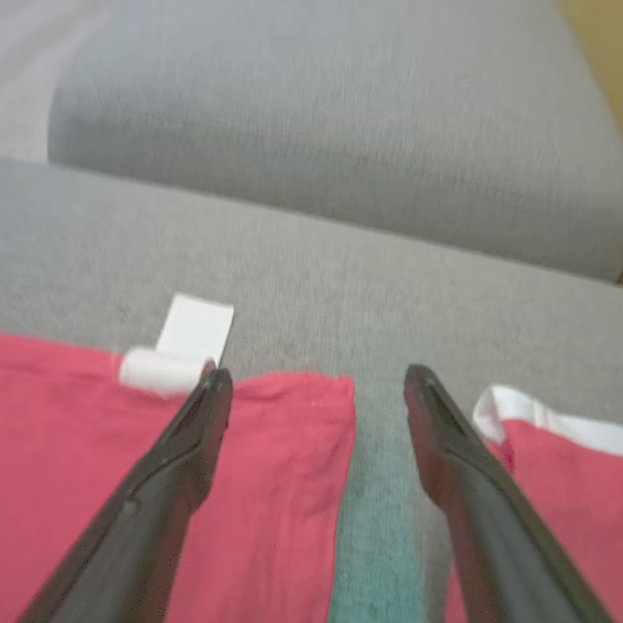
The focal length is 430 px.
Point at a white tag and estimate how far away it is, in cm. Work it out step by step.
Location: (189, 337)
Edges: (165, 321), (228, 337)
Span in pixels = sqrt((228 - 165)**2 + (337 - 321)**2) = 65 px
Actual span ~ 2.7 cm
Distance = focal length * actual span / span in pixels = 430 * 2.7 / 65 = 17.9 cm
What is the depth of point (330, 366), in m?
0.17
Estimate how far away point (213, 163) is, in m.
0.35
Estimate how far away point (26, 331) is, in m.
0.16
